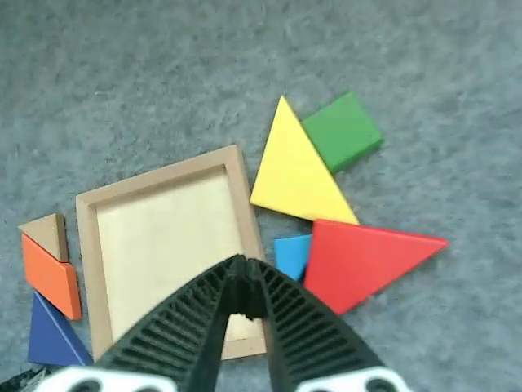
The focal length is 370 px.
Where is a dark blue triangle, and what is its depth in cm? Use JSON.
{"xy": [55, 345], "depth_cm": 23.9}
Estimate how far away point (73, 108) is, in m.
0.28
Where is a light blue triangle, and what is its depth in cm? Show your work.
Location: (292, 249)
Endpoints: (275, 257), (308, 257)
Apparent size = 308 − 275 = 33 px
Real size ≈ 1.9 cm
Depth = focal length × real size / apparent size = 370 × 1.9 / 33 = 21.3 cm
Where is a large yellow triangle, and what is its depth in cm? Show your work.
Location: (296, 185)
Endpoints: (251, 200), (321, 159)
Apparent size = √((321 − 251)² + (200 − 159)²) = 81 px
Real size ≈ 4.8 cm
Depth = focal length × real size / apparent size = 370 × 4.8 / 81 = 21.9 cm
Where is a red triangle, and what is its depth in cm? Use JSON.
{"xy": [356, 259], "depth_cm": 18.9}
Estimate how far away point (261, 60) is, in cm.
24.2
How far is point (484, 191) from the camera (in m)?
0.19
